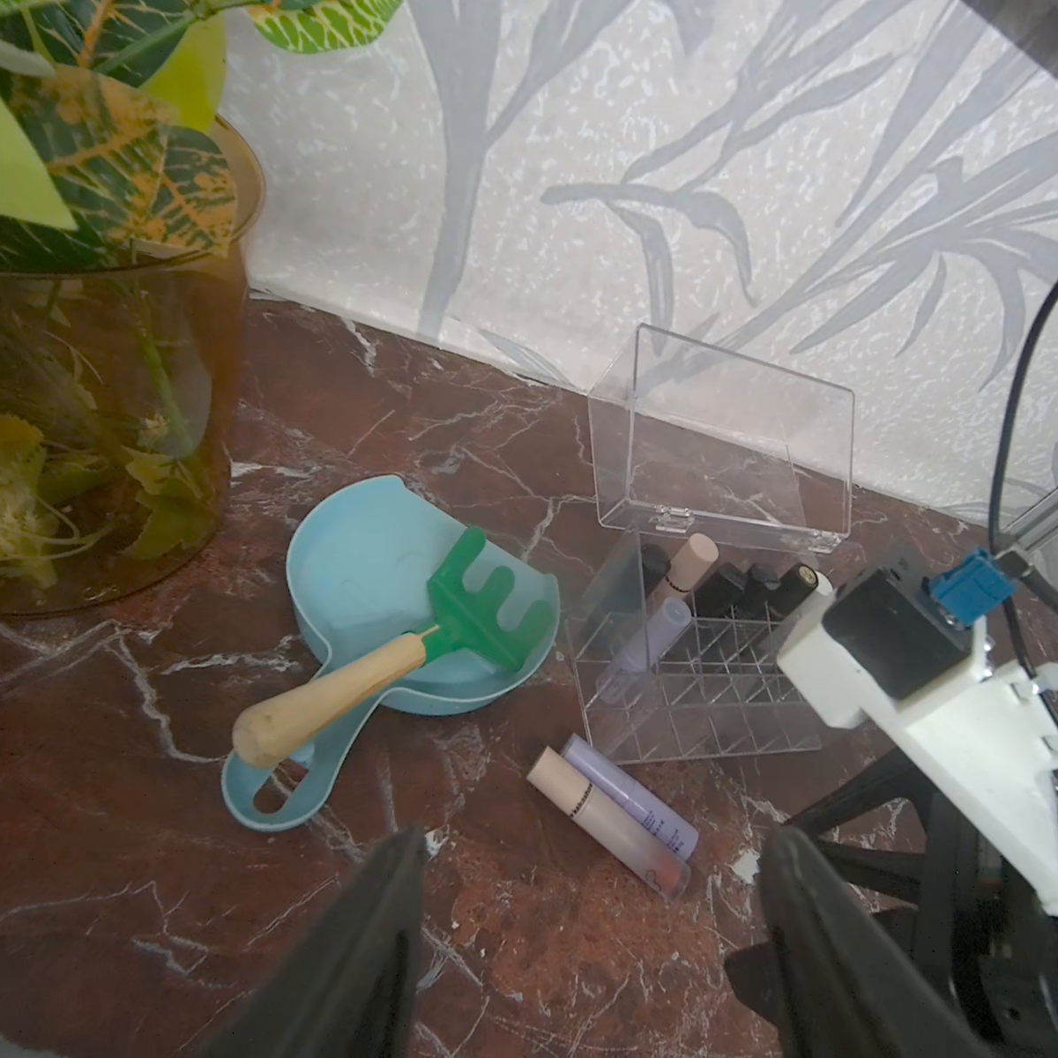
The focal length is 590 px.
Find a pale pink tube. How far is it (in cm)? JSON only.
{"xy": [567, 787], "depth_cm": 29.3}
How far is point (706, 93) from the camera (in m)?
0.43
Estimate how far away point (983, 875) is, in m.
0.17
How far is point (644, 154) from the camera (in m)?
0.45
